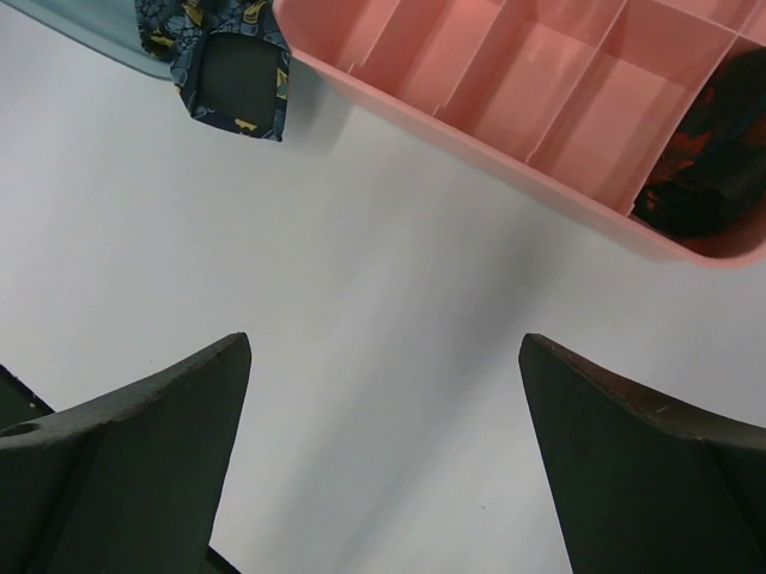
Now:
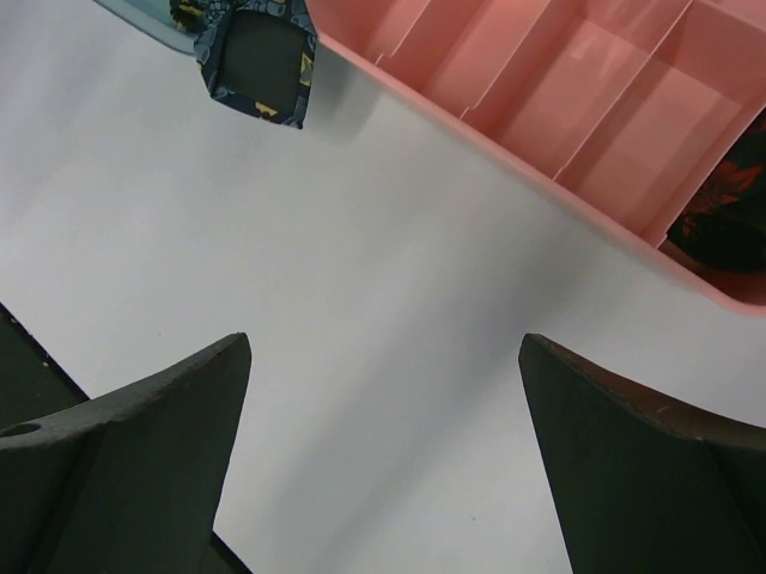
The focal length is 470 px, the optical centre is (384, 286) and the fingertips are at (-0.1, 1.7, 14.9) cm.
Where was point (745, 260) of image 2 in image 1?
[708, 223]
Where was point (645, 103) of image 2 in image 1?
[599, 94]
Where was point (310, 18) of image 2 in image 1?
[282, 35]
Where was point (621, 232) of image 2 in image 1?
[594, 205]
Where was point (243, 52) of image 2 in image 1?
[220, 72]
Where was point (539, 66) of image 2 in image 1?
[499, 66]
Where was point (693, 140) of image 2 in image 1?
[646, 123]
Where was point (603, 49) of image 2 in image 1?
[556, 48]
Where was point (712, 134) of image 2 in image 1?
[662, 116]
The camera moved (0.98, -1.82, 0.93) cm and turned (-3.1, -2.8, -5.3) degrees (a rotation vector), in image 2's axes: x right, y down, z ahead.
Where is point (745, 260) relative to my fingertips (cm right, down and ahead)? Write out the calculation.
Same point in image 1: (708, 223)
Lens distortion: small
Corrected for the turn = (708, 223) rotated by (3.1, 2.8, 5.3) degrees = (752, 227)
Disparity in y = 227 - 260 = -33 px
Pixels from centre = 227 - 286 = -59 px
Depth = (focal length · move down - pixels from centre · move ahead) / disparity = (470 · (-1.82) - (-59) · 0.93) / (-33) = (-855.4 - (-54.87)) / (-33) = -800.53 / (-33) = 24.3 cm
Right of the camera ≈ 19.1 cm
Down from the camera ≈ -1.4 cm
Offset = (right, down, depth) - fingertips = (19.1, -1.4, 24.3) - (-0.1, 1.7, 14.9) = (19.2, -3.1, 9.4) cm
Between the fingers? no
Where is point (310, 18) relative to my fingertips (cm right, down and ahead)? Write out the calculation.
Same point in image 1: (282, 35)
Lens distortion: small
Corrected for the turn = (282, 35) rotated by (3.1, 2.8, 5.3) degrees = (328, -4)
Disparity in y = -4 - 18 = -22 px
Pixels from centre = -4 - 286 = -290 px
Depth = (focal length · move down - pixels from centre · move ahead) / disparity = (470 · (-1.82) - (-290) · 0.93) / (-22) = (-855.4 - (-269.7)) / (-22) = -585.7 / (-22) = 26.6 cm
Right of the camera = (x - centre x) · depth / focal length = (310 - 384) · 26.6 / 470 = -4.2 cm
Down from the camera = (y - centre y) · depth / focal length = (18 - 286) · 26.6 / 470 = -15.2 cm
Offset = (right, down, depth) - fingertips = (-4.2, -15.2, 26.6) - (-0.1, 1.7, 14.9) = (-4.1, -16.9, 11.7) cm
Between the fingers? no
